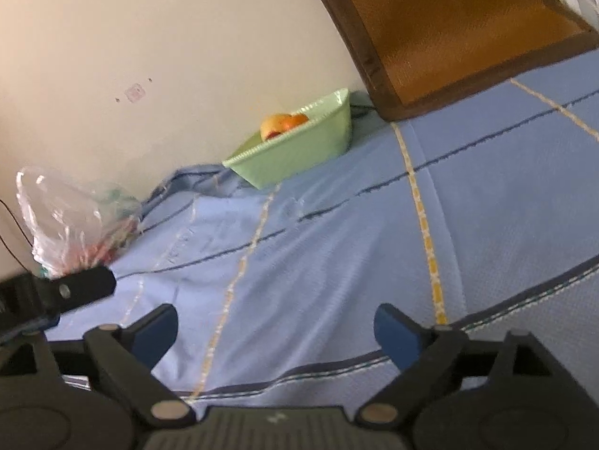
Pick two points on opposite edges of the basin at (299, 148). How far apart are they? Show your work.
Real span ≈ 15.2 cm
Opposite edges: (236, 172), (350, 116)
Span in the image = √((350 − 236)² + (172 − 116)²) = 127 px
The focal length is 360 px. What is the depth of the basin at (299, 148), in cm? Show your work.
Distance = focal length × real span ÷ span in the image = 360 × 15.2 ÷ 127 = 43.1 cm
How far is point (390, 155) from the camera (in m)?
0.322
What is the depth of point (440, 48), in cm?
41.6
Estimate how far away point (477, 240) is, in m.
0.180
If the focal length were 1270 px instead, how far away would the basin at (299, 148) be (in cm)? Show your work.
Distance = focal length × real span ÷ span in the image = 1270 × 15.2 ÷ 127 = 152.0 cm
